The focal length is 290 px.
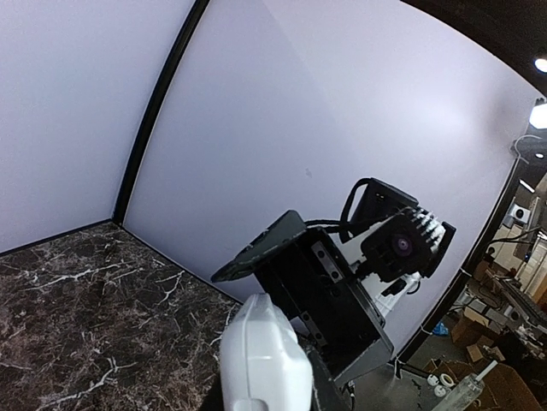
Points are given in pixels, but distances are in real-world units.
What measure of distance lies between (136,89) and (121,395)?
0.834 meters

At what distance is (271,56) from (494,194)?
711mm

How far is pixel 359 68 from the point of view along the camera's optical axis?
26.30 inches

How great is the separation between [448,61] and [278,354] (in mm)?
826

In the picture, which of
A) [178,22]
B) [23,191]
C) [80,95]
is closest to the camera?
[23,191]

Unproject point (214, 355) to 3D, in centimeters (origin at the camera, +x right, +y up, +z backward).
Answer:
(-10.8, -31.2, -55.7)

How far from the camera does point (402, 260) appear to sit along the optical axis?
174 mm

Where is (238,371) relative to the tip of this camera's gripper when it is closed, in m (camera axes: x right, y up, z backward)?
(-0.009, 0.018, 0.035)

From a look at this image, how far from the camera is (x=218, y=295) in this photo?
0.766 meters

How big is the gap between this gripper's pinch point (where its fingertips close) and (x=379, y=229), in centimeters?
12.2

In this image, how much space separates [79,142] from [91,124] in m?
0.055

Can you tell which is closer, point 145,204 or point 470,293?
point 470,293

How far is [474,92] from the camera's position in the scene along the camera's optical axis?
592mm

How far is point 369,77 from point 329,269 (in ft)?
2.029

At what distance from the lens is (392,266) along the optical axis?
0.181m

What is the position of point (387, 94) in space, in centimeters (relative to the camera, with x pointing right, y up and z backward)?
(30.6, 28.3, -66.1)

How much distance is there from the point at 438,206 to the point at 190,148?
2.323 feet

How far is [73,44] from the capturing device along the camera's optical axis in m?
0.459

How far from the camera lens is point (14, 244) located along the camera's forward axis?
520mm

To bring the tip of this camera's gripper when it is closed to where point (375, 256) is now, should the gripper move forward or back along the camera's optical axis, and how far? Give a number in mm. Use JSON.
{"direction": "forward", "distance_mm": 96}

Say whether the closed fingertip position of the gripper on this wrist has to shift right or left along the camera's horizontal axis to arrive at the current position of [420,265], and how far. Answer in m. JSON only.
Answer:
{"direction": "right", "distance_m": 0.095}

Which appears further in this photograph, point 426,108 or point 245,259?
point 426,108

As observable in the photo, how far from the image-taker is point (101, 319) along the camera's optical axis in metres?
0.493

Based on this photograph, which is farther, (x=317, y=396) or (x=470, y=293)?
(x=470, y=293)

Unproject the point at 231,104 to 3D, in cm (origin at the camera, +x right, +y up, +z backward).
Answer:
(-9.7, 28.0, -77.3)

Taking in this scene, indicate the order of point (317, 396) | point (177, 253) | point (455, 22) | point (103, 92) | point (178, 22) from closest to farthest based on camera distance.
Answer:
point (317, 396) < point (103, 92) < point (178, 22) < point (177, 253) < point (455, 22)

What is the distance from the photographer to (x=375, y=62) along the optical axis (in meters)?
0.654
